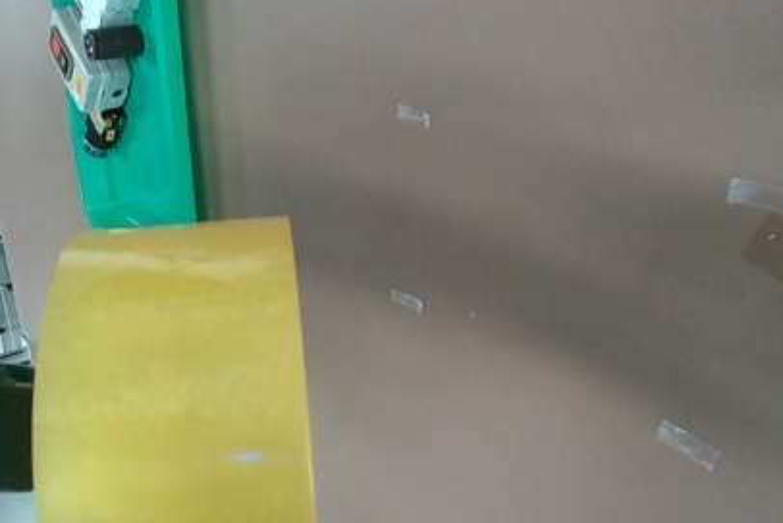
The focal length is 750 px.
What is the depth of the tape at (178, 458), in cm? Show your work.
Actual size ~ 5.7 cm
Edge pixels: (32, 473), (311, 451)
Apparent size = sqrt((311 - 32)**2 + (473 - 451)**2) = 280 px
Distance = focal length * actual size / apparent size = 750 * 5.7 / 280 = 15.3 cm
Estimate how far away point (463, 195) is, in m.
0.46
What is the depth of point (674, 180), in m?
0.34
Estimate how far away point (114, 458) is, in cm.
15.2
